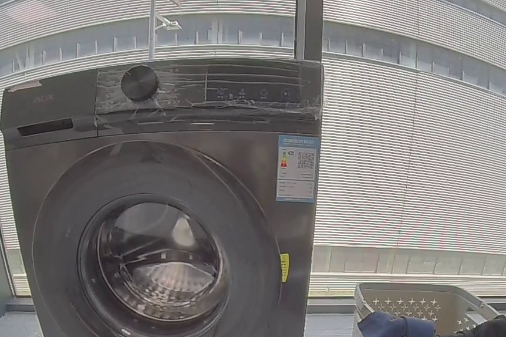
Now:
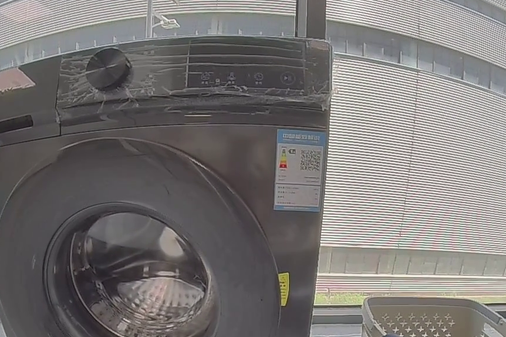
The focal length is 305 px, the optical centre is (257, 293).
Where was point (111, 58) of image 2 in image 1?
[143, 74]
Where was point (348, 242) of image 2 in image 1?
[348, 242]
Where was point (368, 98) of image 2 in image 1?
[368, 97]
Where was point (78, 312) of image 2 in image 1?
[104, 291]
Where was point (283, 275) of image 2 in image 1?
[284, 255]
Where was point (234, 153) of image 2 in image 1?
[241, 154]
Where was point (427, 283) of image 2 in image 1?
[419, 276]
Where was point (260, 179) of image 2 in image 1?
[263, 176]
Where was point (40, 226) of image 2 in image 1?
[76, 213]
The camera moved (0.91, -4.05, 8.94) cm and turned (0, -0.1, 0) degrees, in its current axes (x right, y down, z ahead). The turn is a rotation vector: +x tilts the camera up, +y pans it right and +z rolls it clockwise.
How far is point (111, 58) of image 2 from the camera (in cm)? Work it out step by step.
Same point in image 1: (143, 74)
Lens distortion: too large to triangulate
Depth ≈ 31.1 cm
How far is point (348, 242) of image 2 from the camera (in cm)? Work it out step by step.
Same point in image 1: (348, 242)
Lens distortion: small
With the camera's turn undone = (348, 242) rotated by (0, 0.1, 0) degrees = (349, 242)
Disparity in x = 349 - 348 = 1 px, too small to triangulate
Depth ≈ 128.3 cm
